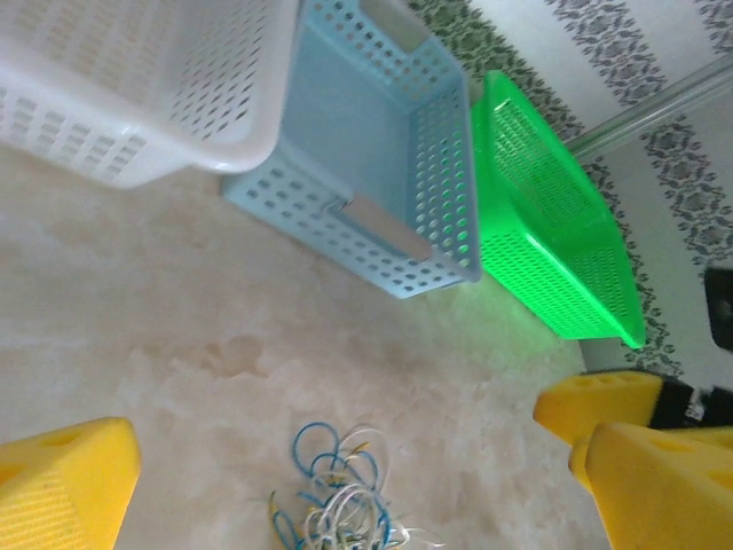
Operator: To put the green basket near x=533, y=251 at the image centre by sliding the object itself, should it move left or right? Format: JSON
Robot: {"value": "left"}
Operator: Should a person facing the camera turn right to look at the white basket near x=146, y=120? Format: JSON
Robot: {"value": "yes"}
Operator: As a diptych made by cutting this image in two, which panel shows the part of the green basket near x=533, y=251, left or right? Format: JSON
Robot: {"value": "right"}
